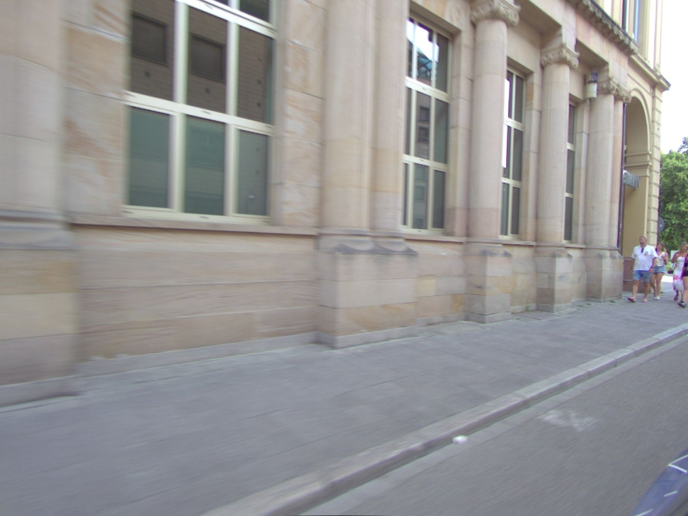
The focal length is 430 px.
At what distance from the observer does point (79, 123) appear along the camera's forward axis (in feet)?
13.6

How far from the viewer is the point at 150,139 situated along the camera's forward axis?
15.9ft

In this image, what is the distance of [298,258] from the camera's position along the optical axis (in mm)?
5760

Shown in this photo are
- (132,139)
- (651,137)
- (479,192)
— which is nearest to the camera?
(132,139)

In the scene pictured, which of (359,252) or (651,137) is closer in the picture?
(359,252)

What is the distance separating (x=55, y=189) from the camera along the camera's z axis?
4059 millimetres

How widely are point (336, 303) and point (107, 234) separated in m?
2.79

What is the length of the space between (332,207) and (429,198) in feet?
9.07

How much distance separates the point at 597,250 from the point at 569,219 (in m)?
1.07

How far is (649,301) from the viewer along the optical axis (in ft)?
38.4

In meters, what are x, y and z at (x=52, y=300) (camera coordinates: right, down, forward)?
(-2.47, 0.35, 3.58)

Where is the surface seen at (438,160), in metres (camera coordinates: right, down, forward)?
(1.95, -1.94, 8.82)

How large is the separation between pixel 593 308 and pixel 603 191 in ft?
11.6

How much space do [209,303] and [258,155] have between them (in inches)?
80.7

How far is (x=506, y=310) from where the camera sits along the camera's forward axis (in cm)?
830

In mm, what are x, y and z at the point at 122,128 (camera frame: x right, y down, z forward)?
(-2307, -1299, 4408)

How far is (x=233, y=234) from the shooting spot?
5.16m

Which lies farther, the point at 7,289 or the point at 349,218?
the point at 349,218

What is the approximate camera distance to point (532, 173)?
10.1 m

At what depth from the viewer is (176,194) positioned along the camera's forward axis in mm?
5065

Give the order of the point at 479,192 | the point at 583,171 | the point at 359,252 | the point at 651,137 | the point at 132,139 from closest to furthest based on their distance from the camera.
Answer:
the point at 132,139
the point at 359,252
the point at 479,192
the point at 583,171
the point at 651,137

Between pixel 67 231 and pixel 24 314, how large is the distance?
80cm
